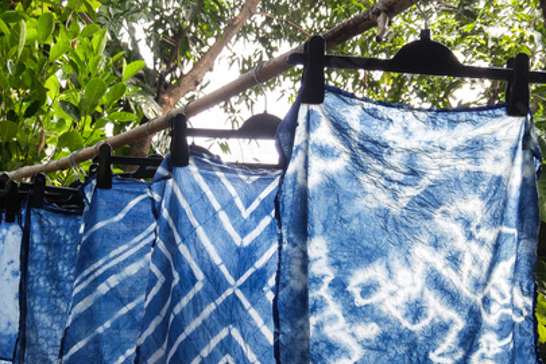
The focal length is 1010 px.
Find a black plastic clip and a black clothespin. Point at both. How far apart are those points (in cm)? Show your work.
Black plastic clip: pixel (104, 167), depth: about 169.5 cm
Black clothespin: pixel (312, 69), depth: about 131.7 cm
Offset across the image: about 32.5 cm
Depth offset = 169.5 - 131.7 = 37.8 cm
Distance = sqrt(offset across the image^2 + depth offset^2) = sqrt(32.5^2 + 37.8^2) = 49.9 cm
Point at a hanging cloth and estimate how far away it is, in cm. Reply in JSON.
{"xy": [213, 302], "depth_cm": 149.4}
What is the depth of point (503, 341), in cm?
135.4
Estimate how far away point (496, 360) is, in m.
1.352
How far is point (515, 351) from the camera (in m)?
1.359
